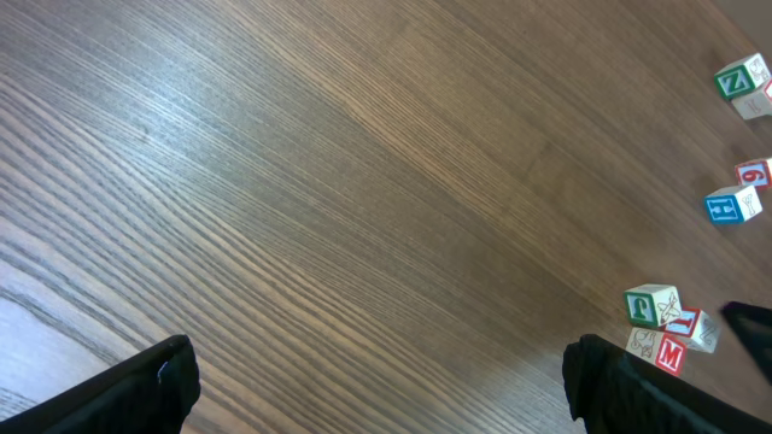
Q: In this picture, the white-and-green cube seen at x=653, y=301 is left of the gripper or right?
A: Right
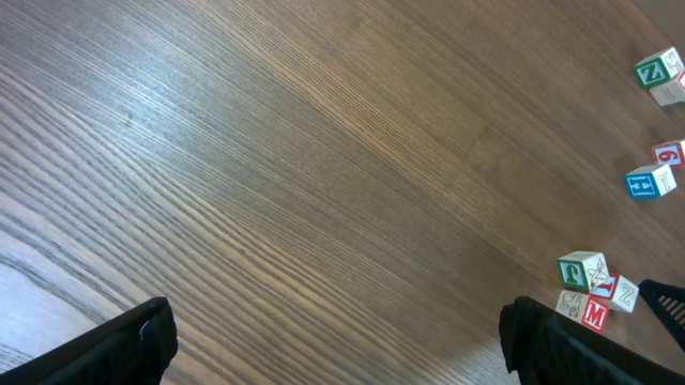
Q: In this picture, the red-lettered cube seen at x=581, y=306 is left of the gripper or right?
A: Right
